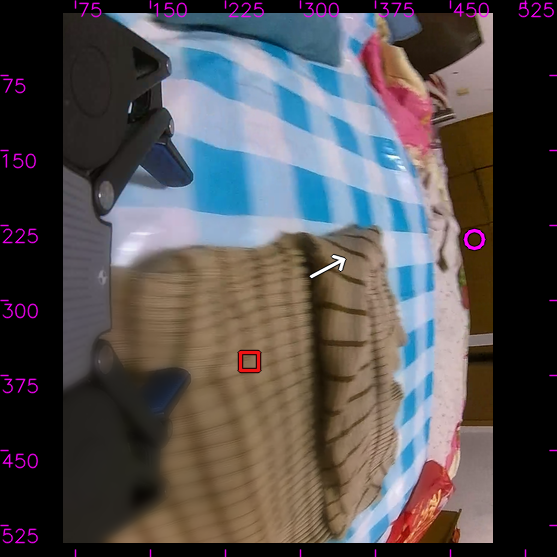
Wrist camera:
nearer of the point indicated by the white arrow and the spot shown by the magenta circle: the point indicated by the white arrow
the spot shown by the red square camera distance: 17.4 centimetres
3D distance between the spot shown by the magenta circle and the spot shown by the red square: 221.0 centimetres
